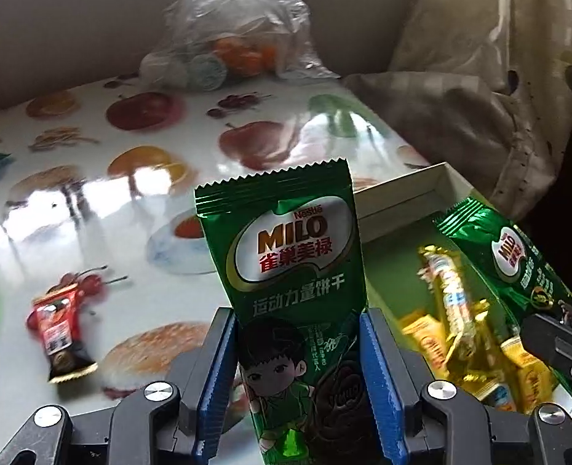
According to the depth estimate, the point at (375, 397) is 9.3 centimetres from the camera.
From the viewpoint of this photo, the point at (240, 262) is 12.0 centimetres away.
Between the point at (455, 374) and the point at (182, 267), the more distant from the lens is the point at (182, 267).
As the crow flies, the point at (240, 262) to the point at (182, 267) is 16.3 centimetres.
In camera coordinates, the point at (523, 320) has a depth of 14.2 centimetres.
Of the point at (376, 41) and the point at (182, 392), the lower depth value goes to the point at (182, 392).
